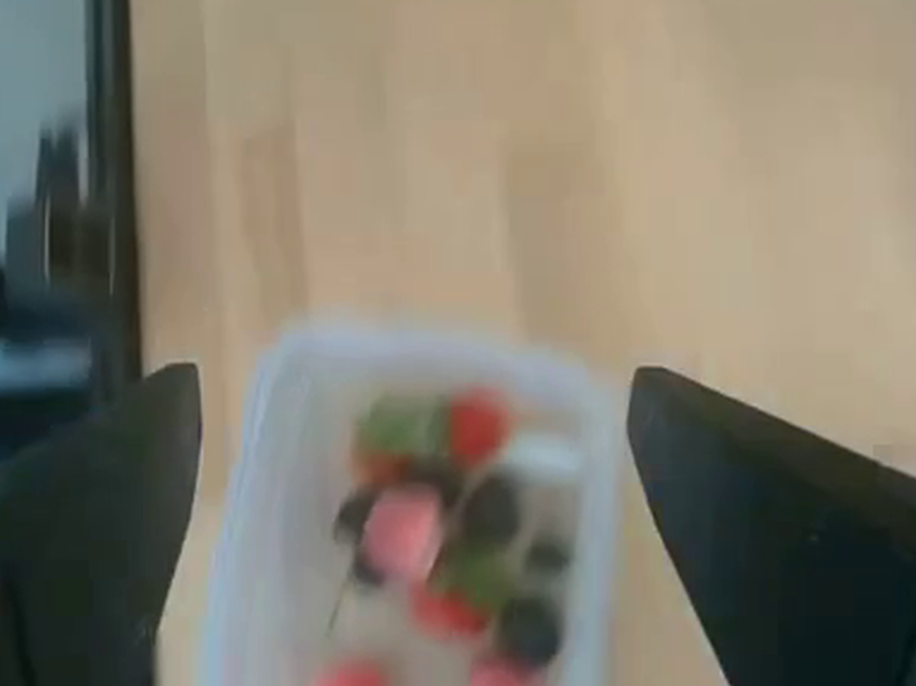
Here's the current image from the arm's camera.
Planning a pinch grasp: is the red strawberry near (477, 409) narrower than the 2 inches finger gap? yes
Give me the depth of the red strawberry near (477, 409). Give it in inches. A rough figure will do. about 12 inches
